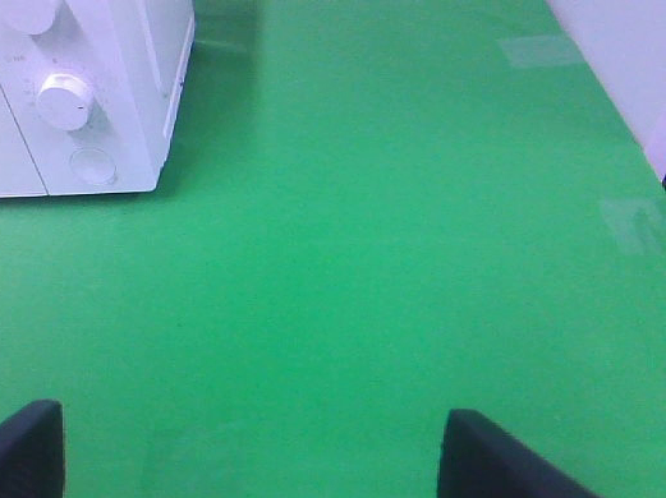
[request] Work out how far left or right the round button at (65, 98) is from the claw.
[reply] 12.4 cm to the left
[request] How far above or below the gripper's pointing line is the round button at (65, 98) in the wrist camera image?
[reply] 3.3 cm up
